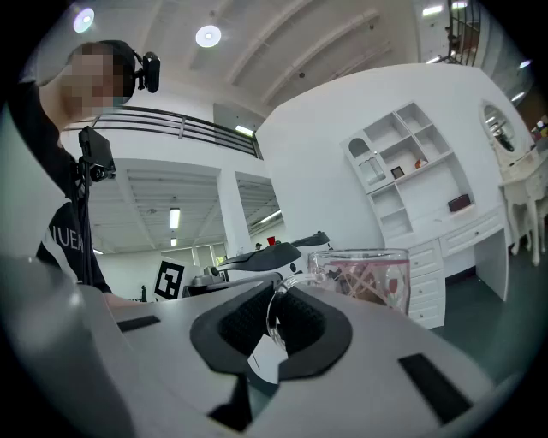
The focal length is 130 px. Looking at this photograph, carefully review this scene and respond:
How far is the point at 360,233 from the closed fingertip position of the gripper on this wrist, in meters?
1.68

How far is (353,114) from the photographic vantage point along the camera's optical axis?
130.8 centimetres

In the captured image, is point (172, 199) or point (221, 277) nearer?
point (221, 277)

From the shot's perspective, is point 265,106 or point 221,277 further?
point 265,106

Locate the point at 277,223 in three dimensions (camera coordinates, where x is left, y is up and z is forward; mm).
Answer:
(-104, -238, 5240)

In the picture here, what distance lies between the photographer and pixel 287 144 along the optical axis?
2173 mm

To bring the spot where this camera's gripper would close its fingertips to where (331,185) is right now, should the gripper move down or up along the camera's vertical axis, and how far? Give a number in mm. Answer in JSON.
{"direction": "up", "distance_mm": 499}

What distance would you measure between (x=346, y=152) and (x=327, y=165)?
442 mm

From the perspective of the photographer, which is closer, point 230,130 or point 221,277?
point 221,277

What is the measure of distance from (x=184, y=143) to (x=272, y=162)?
5.235ft

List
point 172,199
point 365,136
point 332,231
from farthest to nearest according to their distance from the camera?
point 172,199 > point 332,231 > point 365,136

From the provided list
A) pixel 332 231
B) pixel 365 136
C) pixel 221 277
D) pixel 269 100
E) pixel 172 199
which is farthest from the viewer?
pixel 269 100

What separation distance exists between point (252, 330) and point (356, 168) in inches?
59.95

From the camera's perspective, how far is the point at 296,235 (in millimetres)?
2123

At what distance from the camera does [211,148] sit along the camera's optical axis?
1.85 m

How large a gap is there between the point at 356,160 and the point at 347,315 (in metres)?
1.53

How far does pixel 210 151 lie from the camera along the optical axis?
5.923 feet

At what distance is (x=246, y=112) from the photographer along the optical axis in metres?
3.43

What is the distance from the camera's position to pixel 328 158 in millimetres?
1650

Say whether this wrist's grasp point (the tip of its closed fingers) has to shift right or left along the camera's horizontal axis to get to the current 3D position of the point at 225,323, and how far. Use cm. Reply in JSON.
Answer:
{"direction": "left", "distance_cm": 1.9}

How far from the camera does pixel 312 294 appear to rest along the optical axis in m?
0.07

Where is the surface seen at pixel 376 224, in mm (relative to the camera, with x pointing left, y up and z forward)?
(-1165, -77, 1271)

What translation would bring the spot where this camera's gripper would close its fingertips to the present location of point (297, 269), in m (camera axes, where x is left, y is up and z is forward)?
(-0.151, -0.278, 0.689)

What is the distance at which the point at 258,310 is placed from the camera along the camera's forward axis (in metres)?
0.08

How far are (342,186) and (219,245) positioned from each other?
5857mm

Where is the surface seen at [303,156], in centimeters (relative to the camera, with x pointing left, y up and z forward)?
(-45.6, 100.0, 195.0)

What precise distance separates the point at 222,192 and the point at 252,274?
57.49 inches
